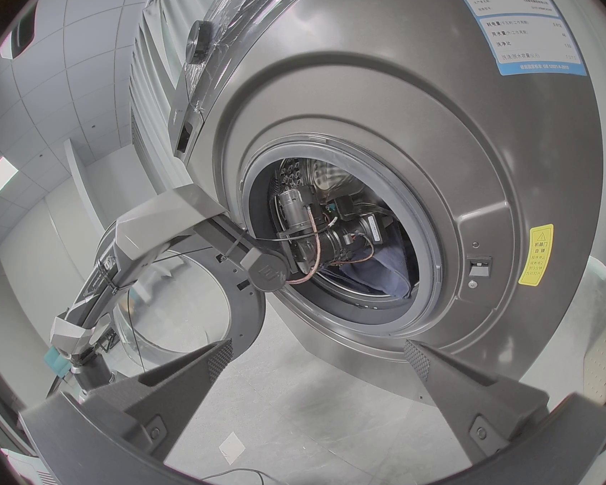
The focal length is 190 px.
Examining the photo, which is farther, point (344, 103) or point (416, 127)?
point (344, 103)

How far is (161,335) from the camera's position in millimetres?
388

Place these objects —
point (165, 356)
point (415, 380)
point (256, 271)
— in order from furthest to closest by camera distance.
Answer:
point (165, 356)
point (415, 380)
point (256, 271)

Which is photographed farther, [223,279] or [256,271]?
[223,279]

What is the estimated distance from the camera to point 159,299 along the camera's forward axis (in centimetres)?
36.3

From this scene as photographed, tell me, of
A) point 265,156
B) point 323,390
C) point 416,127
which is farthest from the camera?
point 323,390

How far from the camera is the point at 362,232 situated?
25.1 centimetres

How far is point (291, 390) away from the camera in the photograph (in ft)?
1.745

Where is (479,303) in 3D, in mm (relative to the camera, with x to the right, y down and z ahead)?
(169, 58, 129)

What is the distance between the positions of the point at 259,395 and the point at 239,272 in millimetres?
520

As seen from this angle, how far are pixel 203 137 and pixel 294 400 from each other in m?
0.737

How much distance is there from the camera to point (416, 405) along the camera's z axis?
327 mm

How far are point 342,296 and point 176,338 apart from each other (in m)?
0.439

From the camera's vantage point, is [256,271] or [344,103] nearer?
[344,103]

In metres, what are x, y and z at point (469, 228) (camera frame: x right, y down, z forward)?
(0.128, -0.012, 0.112)

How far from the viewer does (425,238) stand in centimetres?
14.0

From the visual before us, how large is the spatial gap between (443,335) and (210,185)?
0.463 meters

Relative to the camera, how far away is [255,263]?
23.6cm

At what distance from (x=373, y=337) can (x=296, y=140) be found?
31.4 cm

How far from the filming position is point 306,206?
0.811ft

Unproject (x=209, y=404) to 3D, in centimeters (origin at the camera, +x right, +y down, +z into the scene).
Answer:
(-40.5, 67.2, 57.1)

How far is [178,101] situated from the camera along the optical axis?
0.249 m

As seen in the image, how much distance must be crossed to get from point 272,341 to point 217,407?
0.376 meters
